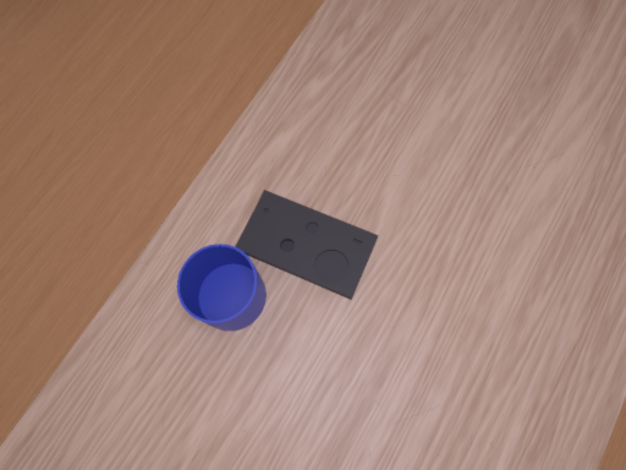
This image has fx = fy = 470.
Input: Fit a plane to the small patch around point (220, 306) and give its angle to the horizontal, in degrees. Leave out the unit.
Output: 0
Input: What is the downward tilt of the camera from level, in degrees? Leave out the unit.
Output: 72
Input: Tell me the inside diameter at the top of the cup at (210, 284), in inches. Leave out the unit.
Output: 3.3
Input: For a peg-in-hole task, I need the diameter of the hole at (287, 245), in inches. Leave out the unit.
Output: 0.7
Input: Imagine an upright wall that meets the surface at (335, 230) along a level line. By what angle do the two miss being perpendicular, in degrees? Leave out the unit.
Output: 0
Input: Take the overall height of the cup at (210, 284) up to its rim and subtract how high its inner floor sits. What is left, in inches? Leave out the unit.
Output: 3.0
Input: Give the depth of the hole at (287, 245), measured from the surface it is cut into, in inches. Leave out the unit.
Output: 0.4
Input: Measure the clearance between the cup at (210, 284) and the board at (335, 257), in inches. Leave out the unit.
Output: 0.5
